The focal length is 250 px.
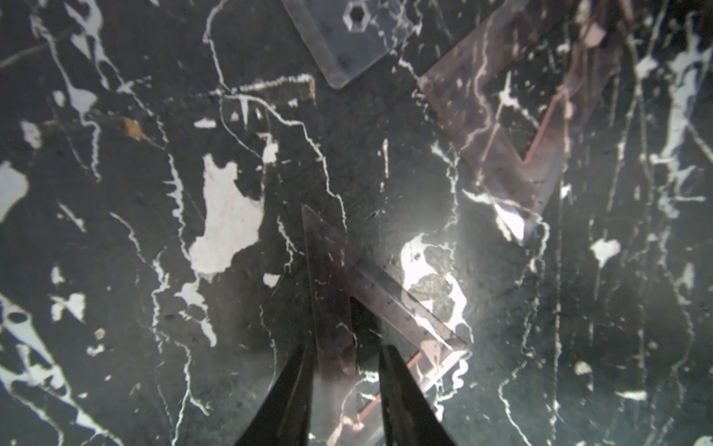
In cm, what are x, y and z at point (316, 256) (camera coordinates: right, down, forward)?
(-1.2, 1.3, 9.3)

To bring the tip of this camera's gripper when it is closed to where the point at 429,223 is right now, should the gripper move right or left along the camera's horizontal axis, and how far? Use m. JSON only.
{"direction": "right", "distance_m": 0.030}

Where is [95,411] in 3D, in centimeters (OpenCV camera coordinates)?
(-10.4, 7.5, 10.3)

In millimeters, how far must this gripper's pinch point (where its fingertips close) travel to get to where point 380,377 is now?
17

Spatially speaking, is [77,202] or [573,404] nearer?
[77,202]

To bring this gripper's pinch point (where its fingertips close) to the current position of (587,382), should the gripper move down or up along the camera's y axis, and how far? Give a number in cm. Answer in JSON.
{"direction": "down", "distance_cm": 1.8}

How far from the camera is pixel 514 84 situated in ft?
0.28

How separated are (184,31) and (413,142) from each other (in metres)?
0.08

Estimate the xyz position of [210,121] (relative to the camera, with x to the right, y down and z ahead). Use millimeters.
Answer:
(-45, -30, 82)

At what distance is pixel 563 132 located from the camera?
88 millimetres

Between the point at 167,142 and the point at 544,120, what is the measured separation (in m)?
0.13

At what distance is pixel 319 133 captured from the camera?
0.08 meters

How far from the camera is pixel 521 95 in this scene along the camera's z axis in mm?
85

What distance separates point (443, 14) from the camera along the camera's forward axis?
7.9cm

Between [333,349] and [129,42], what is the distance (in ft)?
0.40

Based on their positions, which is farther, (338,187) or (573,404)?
(573,404)

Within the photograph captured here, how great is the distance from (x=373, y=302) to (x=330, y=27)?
90mm

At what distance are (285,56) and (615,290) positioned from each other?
15.1cm

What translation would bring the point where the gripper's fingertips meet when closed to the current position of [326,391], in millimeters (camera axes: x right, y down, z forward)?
(-9, 18, 10)

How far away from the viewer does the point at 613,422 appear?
0.12 m

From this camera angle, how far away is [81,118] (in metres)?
0.08

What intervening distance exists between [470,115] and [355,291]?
0.237ft

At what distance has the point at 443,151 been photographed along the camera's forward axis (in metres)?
0.09

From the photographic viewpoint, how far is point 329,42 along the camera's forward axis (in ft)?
0.26
